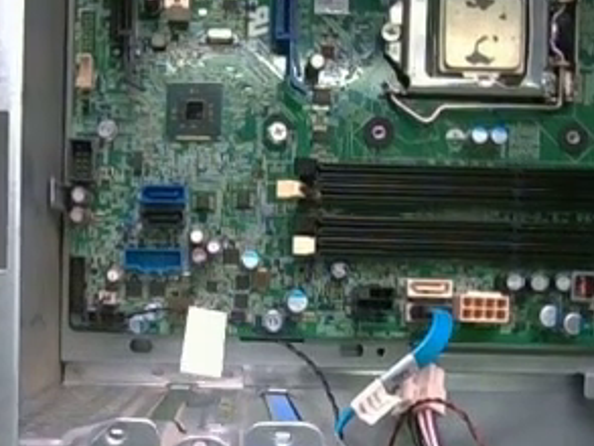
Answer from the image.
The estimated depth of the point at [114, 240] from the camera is thirty-one centimetres.
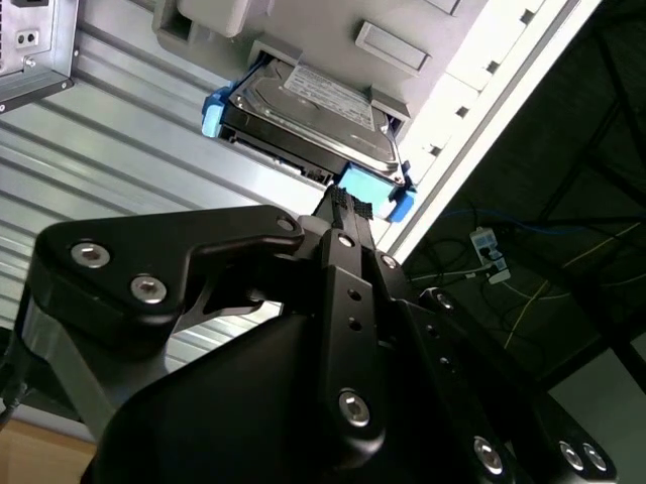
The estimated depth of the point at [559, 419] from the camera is nine centimetres.
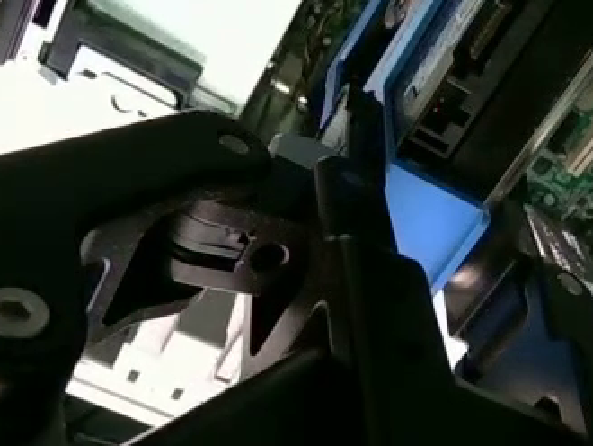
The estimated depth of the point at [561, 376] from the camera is ten centimetres.
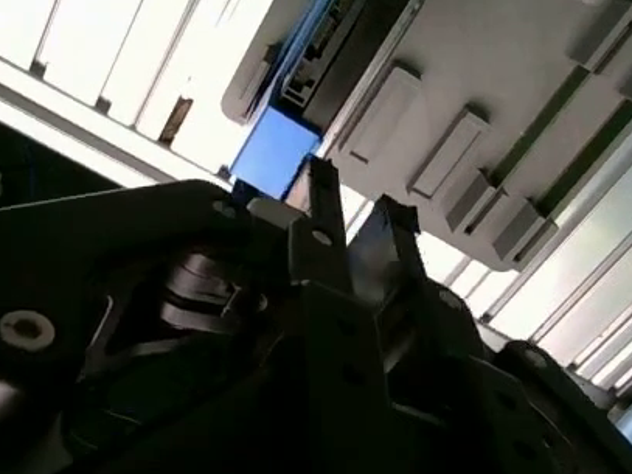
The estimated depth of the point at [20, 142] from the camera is one hundred twenty centimetres.
